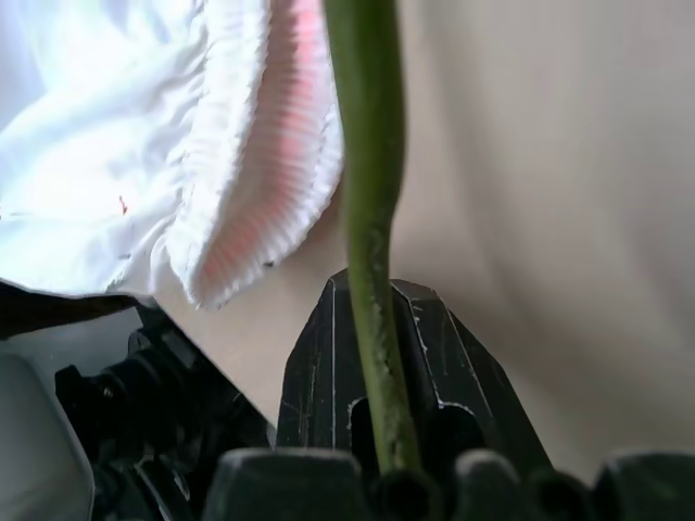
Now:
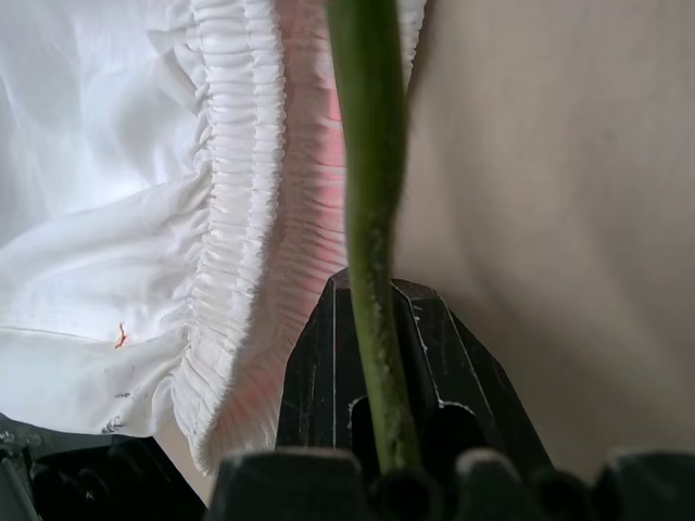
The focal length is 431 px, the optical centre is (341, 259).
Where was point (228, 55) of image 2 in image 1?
out of view
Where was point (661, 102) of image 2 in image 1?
out of view
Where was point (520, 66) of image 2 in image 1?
out of view
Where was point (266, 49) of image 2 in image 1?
out of view
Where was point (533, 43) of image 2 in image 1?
out of view
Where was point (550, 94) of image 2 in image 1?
out of view
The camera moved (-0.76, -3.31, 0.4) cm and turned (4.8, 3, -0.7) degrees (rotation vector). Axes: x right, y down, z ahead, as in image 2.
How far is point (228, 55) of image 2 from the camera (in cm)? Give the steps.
Match in image 1: out of view, so can't triangulate
Estimated depth ≈ 9.1 cm
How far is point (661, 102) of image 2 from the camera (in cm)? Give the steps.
Match in image 1: out of view, so can't triangulate
Estimated depth ≈ 6.5 cm
